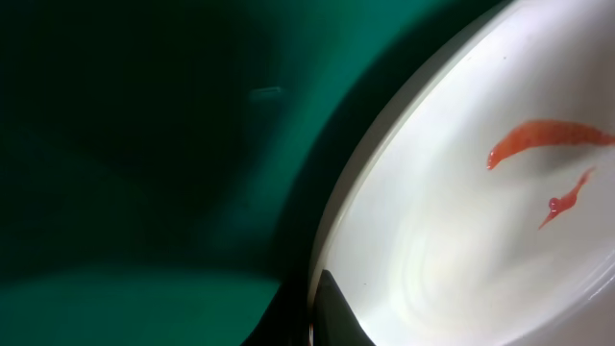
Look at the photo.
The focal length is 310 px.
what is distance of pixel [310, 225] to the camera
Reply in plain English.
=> In camera coordinates, pixel [310, 225] has a depth of 9.3 centimetres.
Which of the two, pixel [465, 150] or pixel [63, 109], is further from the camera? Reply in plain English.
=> Between pixel [465, 150] and pixel [63, 109], the more distant from the lens is pixel [465, 150].
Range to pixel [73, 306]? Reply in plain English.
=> Looking through the camera, pixel [73, 306] is about 8.4 centimetres away.
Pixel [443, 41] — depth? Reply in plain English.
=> The z-distance from the camera to pixel [443, 41] is 7.6 centimetres.
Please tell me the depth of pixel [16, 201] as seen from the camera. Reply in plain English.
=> The camera's distance to pixel [16, 201] comes out to 6.8 centimetres.
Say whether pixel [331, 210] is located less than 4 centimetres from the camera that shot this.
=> no
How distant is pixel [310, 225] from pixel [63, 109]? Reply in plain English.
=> distance from pixel [63, 109] to pixel [310, 225] is roughly 6.5 centimetres
